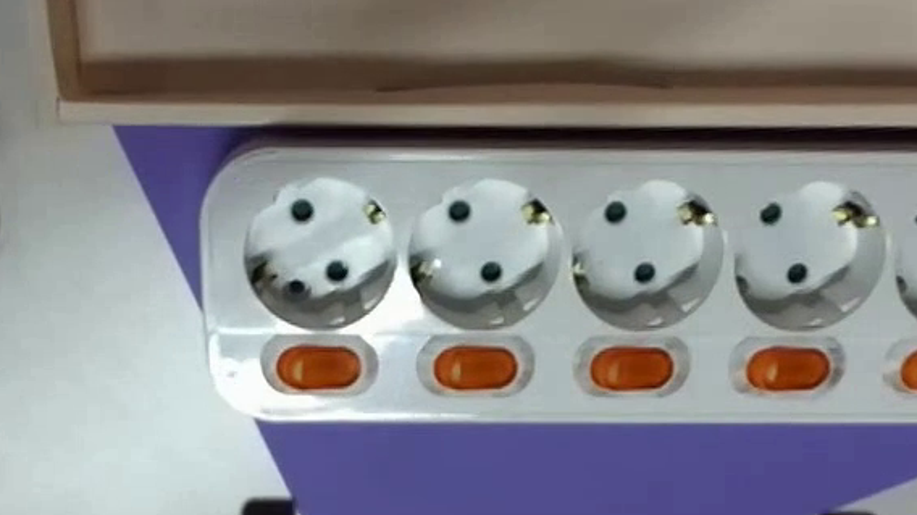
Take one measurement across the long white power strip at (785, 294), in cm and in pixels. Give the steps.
Actual size ≈ 7.3 cm
Edge pixels: (785, 420), (787, 149)
Size in the image = √((787 − 785)² + (420 − 149)²) = 271 px
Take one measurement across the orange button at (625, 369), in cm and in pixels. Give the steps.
Actual size ≈ 2.3 cm
Edge pixels: (590, 369), (675, 369)
Size in the image = 675 − 590 = 85 px
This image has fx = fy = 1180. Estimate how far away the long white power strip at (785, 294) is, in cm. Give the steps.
Depth = focal length × actual size / size in the image = 1180 × 7.3 / 271 = 31.8 cm
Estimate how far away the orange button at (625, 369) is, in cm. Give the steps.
Depth = focal length × actual size / size in the image = 1180 × 2.3 / 85 = 31.9 cm
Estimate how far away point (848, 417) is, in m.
0.324
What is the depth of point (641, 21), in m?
0.316
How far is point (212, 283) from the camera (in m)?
0.305
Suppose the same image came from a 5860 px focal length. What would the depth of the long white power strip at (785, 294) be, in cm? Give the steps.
Depth = focal length × actual size / size in the image = 5860 × 7.3 / 271 = 157.9 cm
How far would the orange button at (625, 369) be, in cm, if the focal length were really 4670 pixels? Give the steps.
Depth = focal length × actual size / size in the image = 4670 × 2.3 / 85 = 126.4 cm
